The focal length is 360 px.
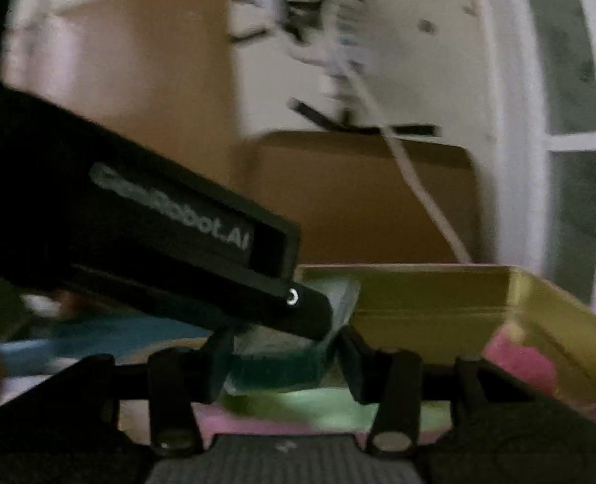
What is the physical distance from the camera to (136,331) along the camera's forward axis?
0.43 metres

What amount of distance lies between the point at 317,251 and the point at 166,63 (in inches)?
14.43

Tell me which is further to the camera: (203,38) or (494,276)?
(203,38)

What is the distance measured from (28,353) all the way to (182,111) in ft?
1.27

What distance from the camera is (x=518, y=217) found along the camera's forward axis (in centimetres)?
48.4

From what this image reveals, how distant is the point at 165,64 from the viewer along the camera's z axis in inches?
19.02

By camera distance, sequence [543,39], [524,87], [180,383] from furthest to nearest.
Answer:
[524,87] > [543,39] > [180,383]

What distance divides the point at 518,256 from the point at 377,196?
253 mm

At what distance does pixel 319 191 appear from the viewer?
490 millimetres

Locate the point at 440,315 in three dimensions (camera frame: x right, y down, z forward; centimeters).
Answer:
(17.9, 9.1, 42.3)

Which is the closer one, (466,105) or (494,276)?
(494,276)

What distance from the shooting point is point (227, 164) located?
50.7cm

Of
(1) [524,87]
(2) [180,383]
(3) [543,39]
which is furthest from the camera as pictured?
(1) [524,87]

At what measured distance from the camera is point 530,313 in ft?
1.19

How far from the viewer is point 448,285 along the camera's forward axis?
42.2cm

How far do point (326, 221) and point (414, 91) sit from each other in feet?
0.80

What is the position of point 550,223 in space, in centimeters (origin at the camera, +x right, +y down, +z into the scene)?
(36.9, -3.0, 43.5)

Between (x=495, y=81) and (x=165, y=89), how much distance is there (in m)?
0.51

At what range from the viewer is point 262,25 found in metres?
0.48

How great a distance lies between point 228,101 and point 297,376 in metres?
0.47

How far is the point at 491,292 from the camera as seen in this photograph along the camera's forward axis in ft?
1.35

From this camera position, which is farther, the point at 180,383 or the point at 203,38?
the point at 203,38

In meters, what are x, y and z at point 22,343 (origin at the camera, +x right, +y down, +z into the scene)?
(-0.278, 0.101, 0.279)
